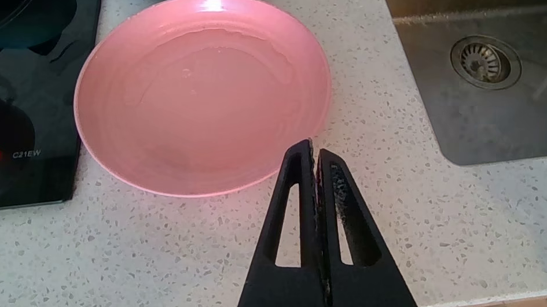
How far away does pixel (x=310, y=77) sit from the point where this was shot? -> roughly 319 millimeters
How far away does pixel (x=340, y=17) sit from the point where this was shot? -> roughly 379 millimeters
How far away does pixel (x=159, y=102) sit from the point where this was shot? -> roughly 331 millimeters
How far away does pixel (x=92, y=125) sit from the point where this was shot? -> roughly 294 millimeters
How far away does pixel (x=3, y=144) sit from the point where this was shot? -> roughly 309 millimeters
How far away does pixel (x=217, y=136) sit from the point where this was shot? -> roughly 313 millimeters
